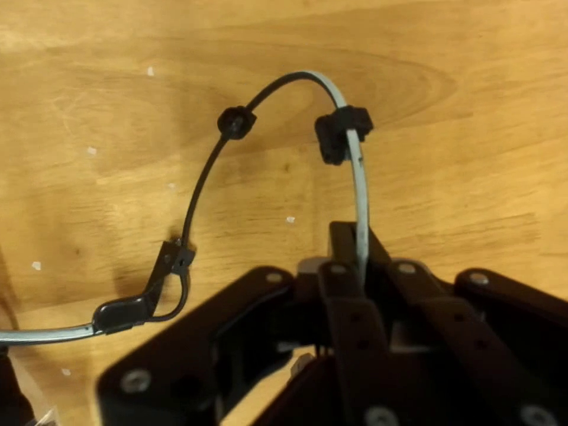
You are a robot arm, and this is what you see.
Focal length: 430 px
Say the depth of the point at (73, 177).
265 mm
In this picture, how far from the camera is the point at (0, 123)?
251 mm
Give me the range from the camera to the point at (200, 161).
277 mm
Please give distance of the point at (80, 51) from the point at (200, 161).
93 mm
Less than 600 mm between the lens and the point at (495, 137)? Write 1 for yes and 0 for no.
1
